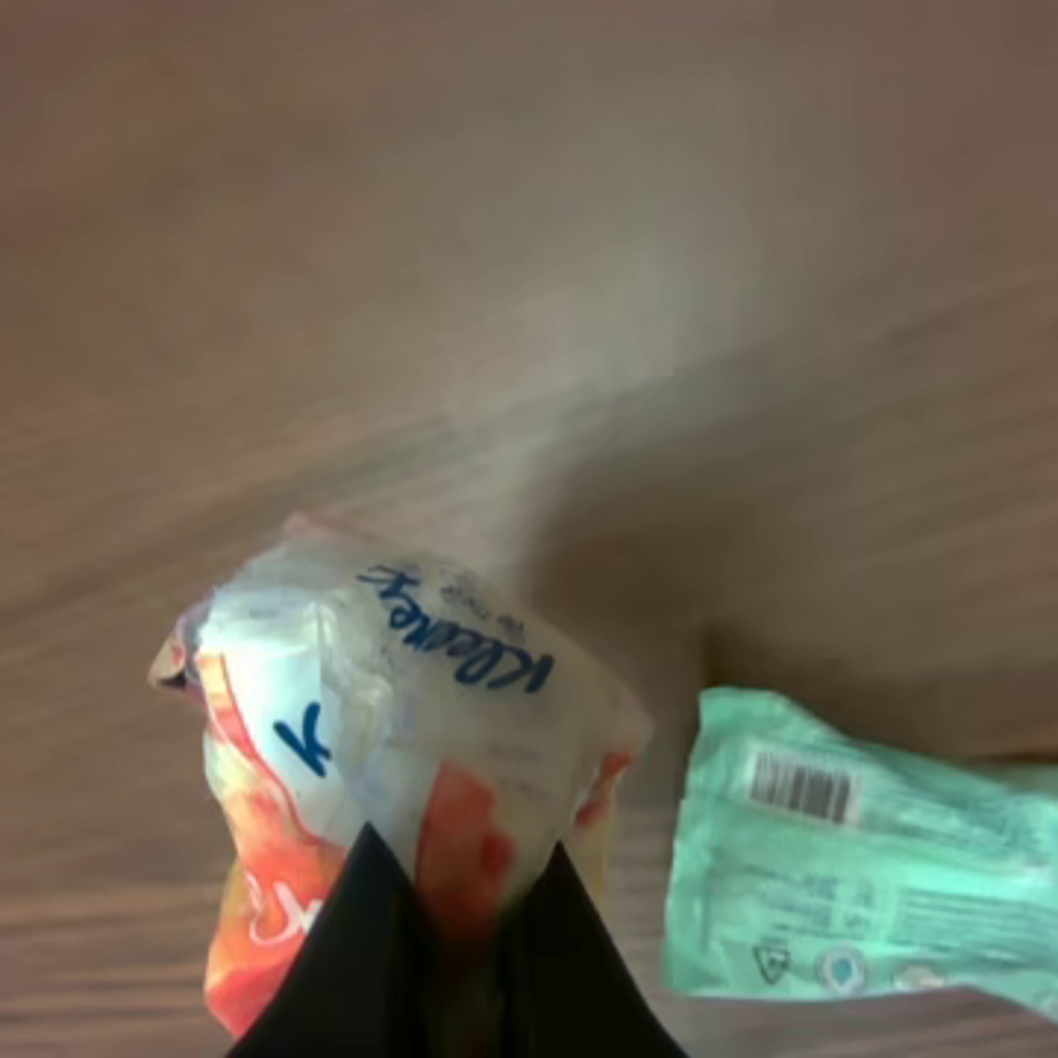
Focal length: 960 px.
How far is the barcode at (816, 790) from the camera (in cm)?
24.0
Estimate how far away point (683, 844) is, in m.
0.267
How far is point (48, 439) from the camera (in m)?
0.301
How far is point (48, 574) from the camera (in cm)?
30.5
